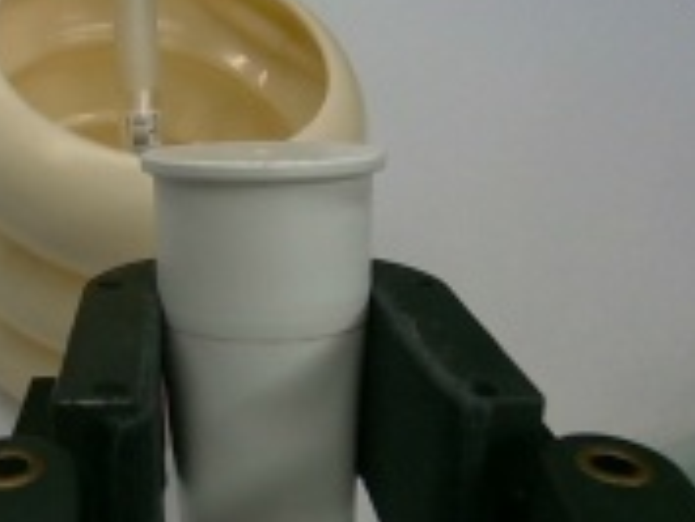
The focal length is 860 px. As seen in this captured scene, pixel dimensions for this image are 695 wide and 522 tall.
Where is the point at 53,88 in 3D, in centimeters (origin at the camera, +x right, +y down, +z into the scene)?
(-7.7, -4.5, 21.4)

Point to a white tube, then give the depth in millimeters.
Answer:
(261, 390), 80 millimeters

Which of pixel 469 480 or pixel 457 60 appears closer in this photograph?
pixel 469 480

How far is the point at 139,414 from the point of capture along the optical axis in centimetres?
6.7

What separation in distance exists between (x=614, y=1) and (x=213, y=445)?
17.66 inches

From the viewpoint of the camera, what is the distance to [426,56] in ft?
1.308

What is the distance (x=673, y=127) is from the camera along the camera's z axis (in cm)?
41.5

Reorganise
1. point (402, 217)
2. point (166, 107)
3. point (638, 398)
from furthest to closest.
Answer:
point (402, 217), point (638, 398), point (166, 107)

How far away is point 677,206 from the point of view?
37.8cm

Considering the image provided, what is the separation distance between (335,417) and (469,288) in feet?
0.757

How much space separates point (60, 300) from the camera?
18.6 centimetres

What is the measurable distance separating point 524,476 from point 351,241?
0.025 metres

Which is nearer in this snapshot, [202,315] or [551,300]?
[202,315]

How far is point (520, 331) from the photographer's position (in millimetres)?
305

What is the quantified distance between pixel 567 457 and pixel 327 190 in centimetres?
2.9

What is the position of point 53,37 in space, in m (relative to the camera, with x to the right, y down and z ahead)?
(-0.076, -0.058, 0.211)

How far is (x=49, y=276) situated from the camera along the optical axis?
0.182 m

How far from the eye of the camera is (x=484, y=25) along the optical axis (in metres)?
0.429
